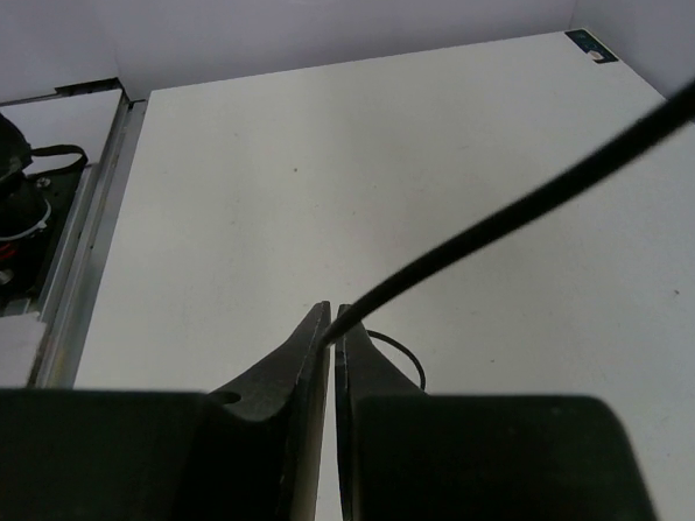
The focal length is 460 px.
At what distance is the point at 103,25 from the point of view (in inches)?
25.86

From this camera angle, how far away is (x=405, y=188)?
1.692ft

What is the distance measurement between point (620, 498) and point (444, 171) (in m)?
0.520

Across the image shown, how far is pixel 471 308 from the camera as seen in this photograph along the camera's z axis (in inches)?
15.92

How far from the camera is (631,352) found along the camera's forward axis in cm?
36.4

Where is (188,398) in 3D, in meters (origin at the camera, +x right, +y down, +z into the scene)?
(-0.012, 0.011, 0.035)

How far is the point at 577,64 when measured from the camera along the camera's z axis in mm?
659

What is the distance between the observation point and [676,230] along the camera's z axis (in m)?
0.442

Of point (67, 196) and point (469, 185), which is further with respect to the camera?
point (67, 196)

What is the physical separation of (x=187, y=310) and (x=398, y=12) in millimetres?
560

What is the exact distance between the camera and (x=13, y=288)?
0.456 metres

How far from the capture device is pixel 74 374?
1.310ft

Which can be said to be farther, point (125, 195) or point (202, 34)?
point (202, 34)

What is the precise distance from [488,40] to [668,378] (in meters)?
0.616

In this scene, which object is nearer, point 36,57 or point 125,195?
point 125,195

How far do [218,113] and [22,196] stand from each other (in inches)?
10.81

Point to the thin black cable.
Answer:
[505, 227]

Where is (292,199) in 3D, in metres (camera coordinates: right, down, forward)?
(-0.062, -0.068, 0.518)
